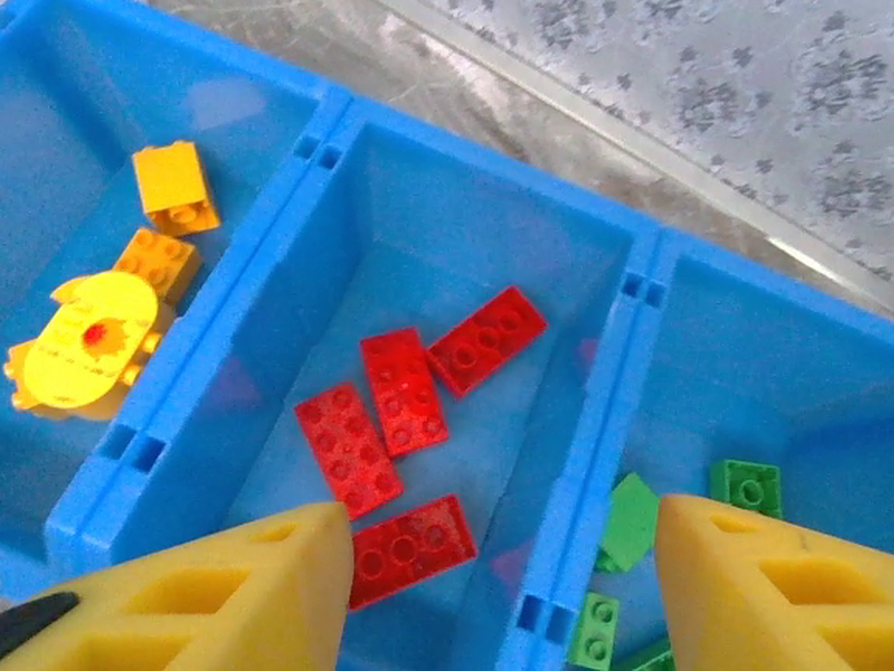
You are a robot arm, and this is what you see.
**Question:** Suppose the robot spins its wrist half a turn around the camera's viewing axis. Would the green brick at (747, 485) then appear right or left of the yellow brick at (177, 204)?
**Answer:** left

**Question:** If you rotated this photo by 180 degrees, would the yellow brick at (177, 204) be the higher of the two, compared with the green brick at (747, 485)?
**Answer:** no

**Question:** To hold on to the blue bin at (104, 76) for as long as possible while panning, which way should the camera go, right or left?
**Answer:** left

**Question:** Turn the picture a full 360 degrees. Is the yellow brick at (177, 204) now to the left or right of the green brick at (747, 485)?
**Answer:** left

